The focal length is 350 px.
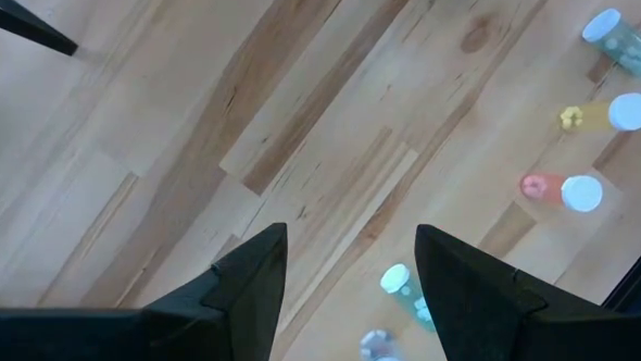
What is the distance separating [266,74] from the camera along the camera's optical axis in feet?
0.963

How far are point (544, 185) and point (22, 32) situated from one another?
40.9cm

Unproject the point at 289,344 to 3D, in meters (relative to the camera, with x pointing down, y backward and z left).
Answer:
(0.148, -0.317, 0.028)

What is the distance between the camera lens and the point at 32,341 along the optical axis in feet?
0.114

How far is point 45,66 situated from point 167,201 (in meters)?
0.145

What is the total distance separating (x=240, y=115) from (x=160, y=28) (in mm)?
95

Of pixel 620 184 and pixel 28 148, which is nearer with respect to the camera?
pixel 28 148

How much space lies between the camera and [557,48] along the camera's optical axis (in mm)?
301

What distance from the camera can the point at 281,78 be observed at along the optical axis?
0.295 metres

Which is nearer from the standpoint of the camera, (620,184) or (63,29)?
(63,29)

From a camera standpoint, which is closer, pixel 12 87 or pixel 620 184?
pixel 12 87

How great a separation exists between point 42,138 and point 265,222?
195mm

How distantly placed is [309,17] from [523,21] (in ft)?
0.605

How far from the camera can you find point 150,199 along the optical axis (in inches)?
11.77

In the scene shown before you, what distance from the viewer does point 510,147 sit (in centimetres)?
30.8

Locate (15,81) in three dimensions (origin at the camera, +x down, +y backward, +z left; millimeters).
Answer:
(-80, -285, 246)

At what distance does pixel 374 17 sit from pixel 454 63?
3.11 inches

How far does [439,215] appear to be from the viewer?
0.311 meters

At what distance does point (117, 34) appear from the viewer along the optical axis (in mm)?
285

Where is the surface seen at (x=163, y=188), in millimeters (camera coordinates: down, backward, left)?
(7, -299, 133)

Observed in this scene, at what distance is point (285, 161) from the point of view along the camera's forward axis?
30.1 centimetres
